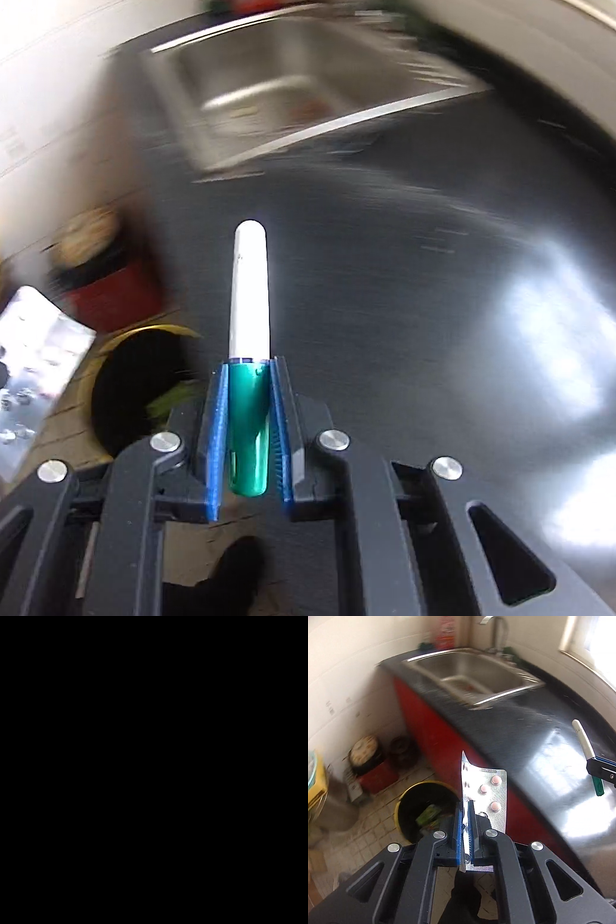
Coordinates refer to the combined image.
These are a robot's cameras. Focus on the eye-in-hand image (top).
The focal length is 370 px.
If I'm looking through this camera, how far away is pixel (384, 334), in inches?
10.0 inches
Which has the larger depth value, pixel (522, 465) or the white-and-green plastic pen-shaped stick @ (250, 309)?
pixel (522, 465)
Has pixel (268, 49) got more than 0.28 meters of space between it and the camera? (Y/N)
Y
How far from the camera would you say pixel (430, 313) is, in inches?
10.2 inches
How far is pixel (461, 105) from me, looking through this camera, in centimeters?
38.5 centimeters
